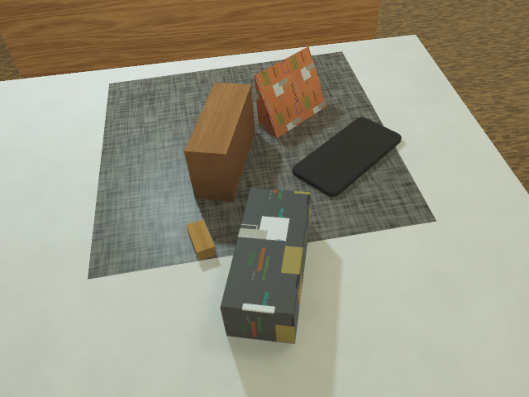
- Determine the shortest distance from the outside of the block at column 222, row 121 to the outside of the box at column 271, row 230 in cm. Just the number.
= 3.8
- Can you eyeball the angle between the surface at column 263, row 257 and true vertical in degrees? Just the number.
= 90
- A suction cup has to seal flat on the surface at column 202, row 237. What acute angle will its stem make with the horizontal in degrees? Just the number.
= 90
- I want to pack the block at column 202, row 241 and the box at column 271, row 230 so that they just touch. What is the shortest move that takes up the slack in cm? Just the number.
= 3.1
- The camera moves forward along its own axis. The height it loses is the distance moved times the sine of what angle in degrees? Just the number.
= 46
